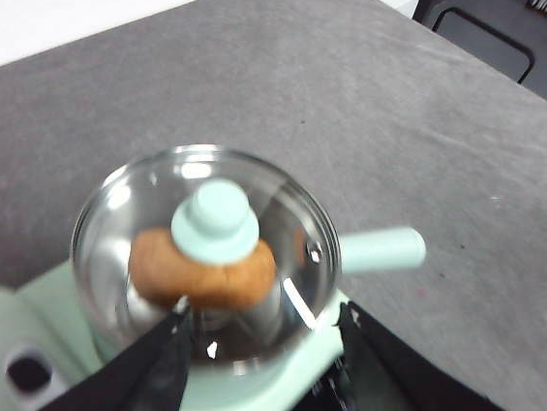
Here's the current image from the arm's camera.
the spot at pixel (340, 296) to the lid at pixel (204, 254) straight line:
16.0 cm
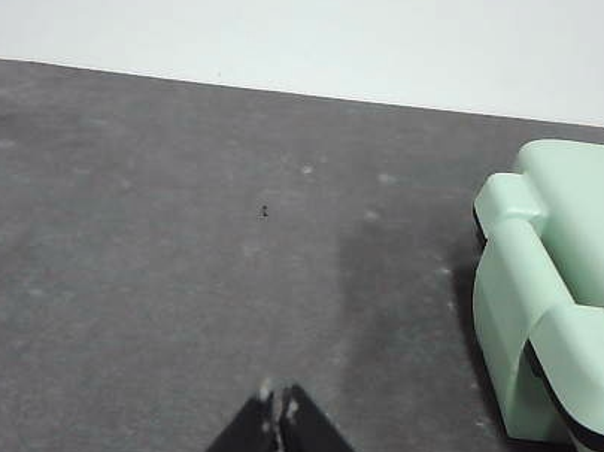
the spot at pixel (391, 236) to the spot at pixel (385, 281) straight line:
5.7 cm
